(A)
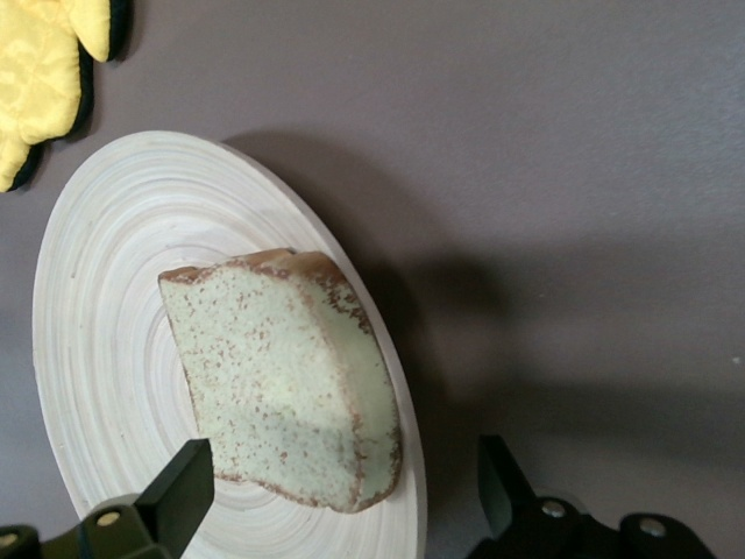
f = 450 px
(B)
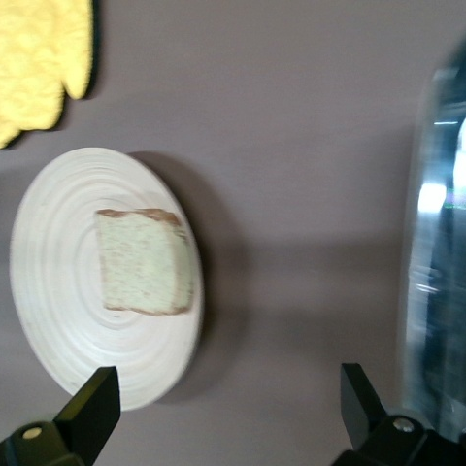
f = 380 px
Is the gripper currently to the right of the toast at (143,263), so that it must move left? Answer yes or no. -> yes
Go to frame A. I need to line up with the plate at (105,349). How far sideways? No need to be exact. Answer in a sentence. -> Taken left-right from the claw, the plate at (105,349) is located 166 mm left.
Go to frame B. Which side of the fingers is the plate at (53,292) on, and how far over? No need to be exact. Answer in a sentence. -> Relative to the jaws, the side-to-side position of the plate at (53,292) is 248 mm left.
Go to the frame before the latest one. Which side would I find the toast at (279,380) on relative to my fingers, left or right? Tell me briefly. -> The toast at (279,380) lies to the gripper's left.
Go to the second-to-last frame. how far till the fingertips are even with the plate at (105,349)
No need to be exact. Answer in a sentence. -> Depth-wise, along the approach, the plate at (105,349) lies in front of the fingers by 133 mm.
